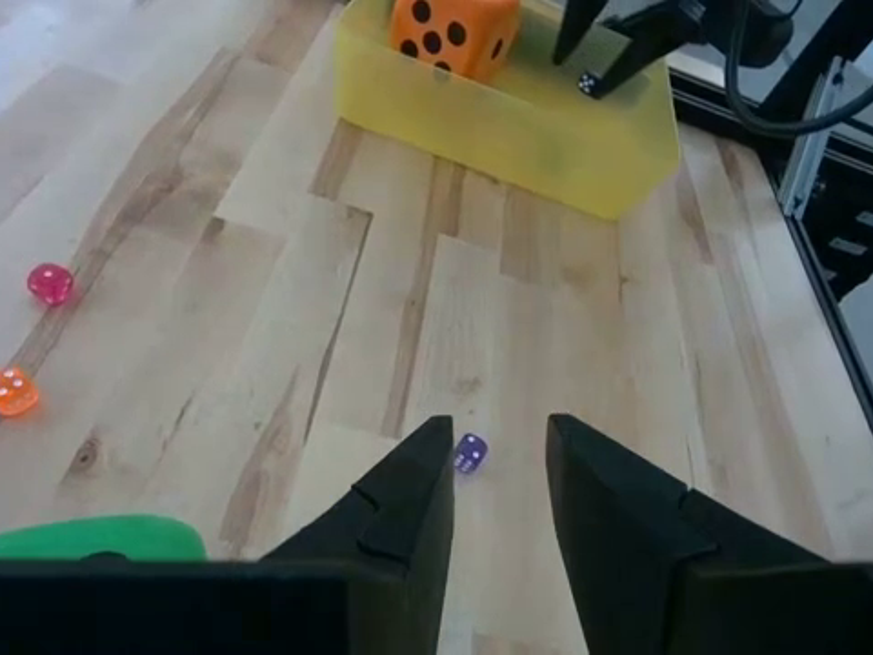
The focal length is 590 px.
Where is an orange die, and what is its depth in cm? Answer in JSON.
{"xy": [11, 392], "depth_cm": 23.6}
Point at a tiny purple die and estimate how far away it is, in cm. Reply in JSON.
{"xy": [471, 448], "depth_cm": 28.4}
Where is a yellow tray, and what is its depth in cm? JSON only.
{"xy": [588, 151], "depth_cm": 41.0}
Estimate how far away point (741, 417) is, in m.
0.370
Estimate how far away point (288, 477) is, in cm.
26.1
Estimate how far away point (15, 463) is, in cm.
23.1
